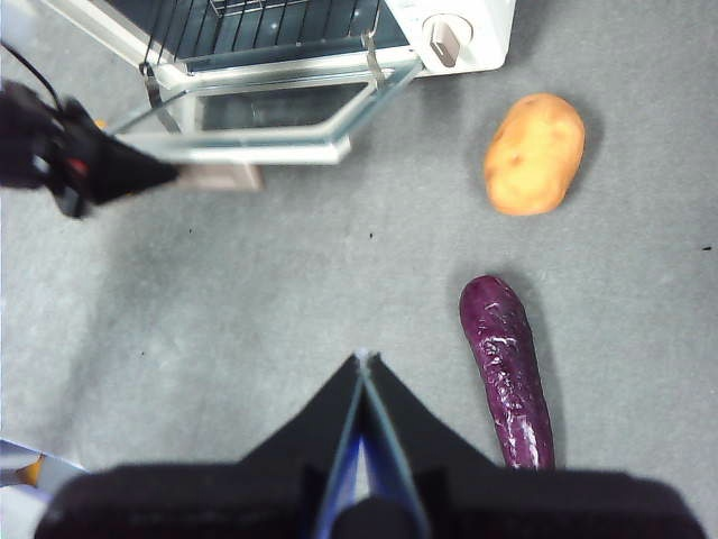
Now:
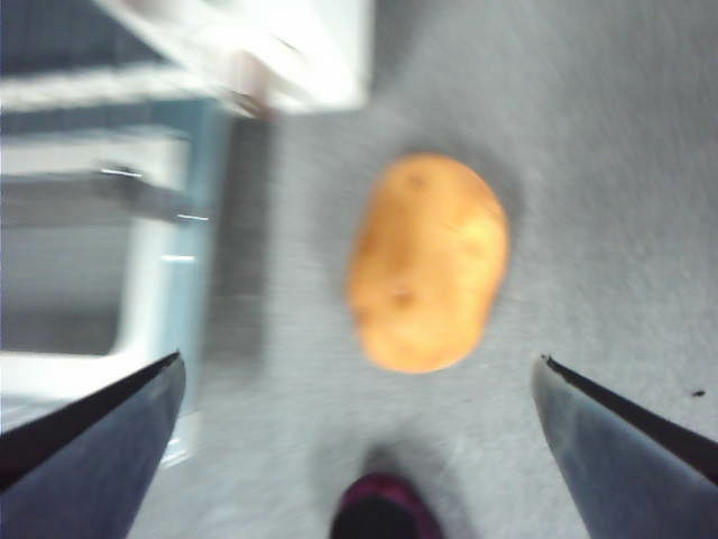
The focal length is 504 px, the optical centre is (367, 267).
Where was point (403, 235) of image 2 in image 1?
[519, 128]
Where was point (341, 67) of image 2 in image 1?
[494, 40]
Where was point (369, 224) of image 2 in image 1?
[500, 128]
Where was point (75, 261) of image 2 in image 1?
[316, 167]
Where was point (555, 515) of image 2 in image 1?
[602, 319]
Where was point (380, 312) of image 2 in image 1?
[501, 169]
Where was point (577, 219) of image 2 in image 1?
[638, 140]
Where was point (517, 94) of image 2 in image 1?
[607, 67]
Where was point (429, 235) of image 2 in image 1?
[534, 127]
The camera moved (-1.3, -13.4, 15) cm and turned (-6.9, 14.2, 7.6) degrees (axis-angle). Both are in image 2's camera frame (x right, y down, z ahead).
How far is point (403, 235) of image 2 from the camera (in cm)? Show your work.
Same point in image 1: (519, 128)
Lens distortion: small
Corrected for the turn = (519, 128) rotated by (6.9, -14.2, -7.6) degrees = (370, 56)
Parallax in y = 56 - 235 = -179 px
Pixels from centre = 56 - 267 = -211 px
Depth = (focal length * move down - pixels from centre * move ahead) / parallax = (504 * (-13.4) - (-211) * 15) / (-179) = (-6753.6 - (-3165)) / (-179) = -3588.6 / (-179) = 20.0 cm
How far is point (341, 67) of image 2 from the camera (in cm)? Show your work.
Same point in image 1: (494, 40)
Lens distortion: small
Corrected for the turn = (494, 40) rotated by (6.9, -14.2, -7.6) degrees = (335, -38)
Parallax in y = -38 - 67 = -105 px
Pixels from centre = -38 - 267 = -305 px
Depth = (focal length * move down - pixels from centre * move ahead) / parallax = (504 * (-13.4) - (-305) * 15) / (-105) = (-6753.6 - (-4575)) / (-105) = -2178.6 / (-105) = 20.7 cm
